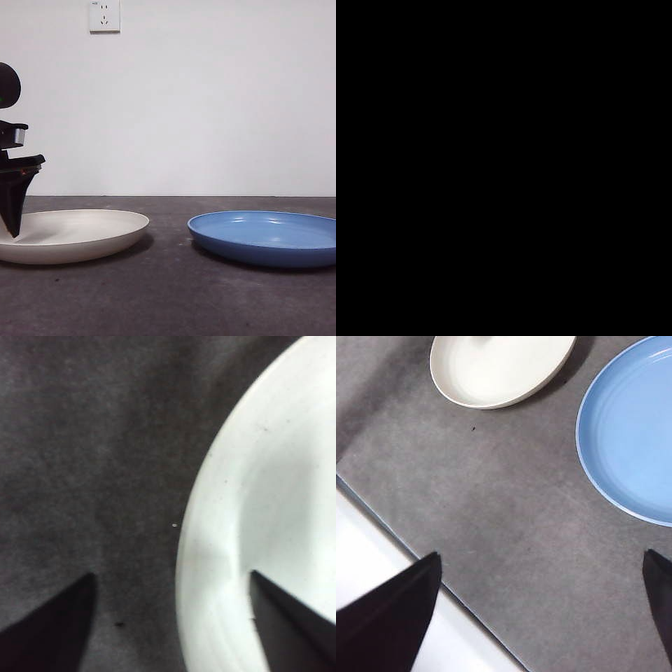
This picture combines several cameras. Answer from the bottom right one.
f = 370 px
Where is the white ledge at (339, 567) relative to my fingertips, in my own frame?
Left by 9.3 in, then down by 7.3 in, then forward by 10.3 in.

